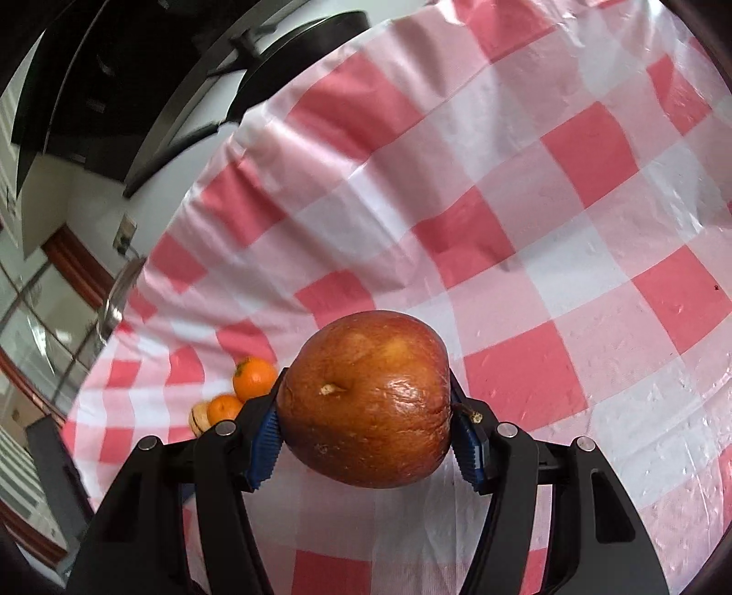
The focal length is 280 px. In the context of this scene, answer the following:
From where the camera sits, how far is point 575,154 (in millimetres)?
120

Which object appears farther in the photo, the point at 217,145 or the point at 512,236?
the point at 217,145

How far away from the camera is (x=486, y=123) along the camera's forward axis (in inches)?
5.04

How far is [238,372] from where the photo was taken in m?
0.231

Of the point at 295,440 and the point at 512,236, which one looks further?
the point at 512,236

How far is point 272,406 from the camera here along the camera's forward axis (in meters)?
0.091

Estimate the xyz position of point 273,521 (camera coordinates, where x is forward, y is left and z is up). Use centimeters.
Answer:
(14.2, 6.3, -14.8)

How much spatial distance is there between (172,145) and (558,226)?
1.520ft

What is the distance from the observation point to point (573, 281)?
0.432 feet

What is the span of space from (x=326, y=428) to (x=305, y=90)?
16.2cm

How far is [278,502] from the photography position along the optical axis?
153 millimetres

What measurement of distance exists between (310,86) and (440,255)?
0.140 meters

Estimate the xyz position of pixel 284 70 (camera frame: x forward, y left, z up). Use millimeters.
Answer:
(270, 110, 313)

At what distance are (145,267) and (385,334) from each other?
268 mm

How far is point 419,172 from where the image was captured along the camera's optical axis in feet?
0.498

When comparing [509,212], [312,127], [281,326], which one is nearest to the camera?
[312,127]

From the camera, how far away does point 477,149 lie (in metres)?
0.140

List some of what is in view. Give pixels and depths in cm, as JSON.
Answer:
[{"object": "big reddish-brown apple", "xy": [366, 402], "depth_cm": 7.7}, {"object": "yellow striped fruit", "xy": [197, 418], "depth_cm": 22.8}]
